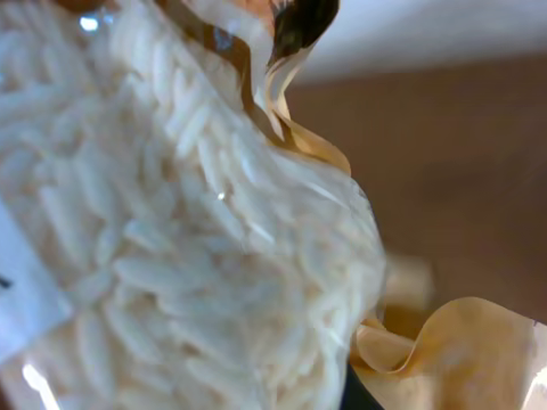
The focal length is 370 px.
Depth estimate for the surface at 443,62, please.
It's about 44.7 centimeters away.
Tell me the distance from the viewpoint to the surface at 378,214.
38.1 centimeters, roughly.
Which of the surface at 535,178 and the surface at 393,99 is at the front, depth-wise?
The surface at 535,178.
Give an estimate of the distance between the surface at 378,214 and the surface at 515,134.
It's about 17.3 centimeters.
